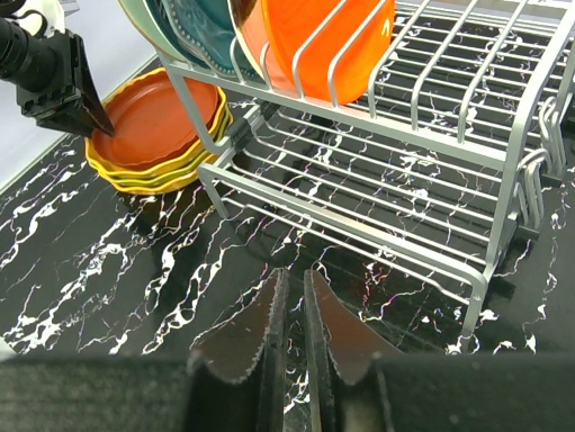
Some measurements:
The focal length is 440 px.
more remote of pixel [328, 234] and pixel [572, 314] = Pixel [328, 234]
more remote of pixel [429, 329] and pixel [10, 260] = Pixel [10, 260]
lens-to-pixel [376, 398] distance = 43 millimetres
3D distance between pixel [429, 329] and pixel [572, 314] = 124 millimetres
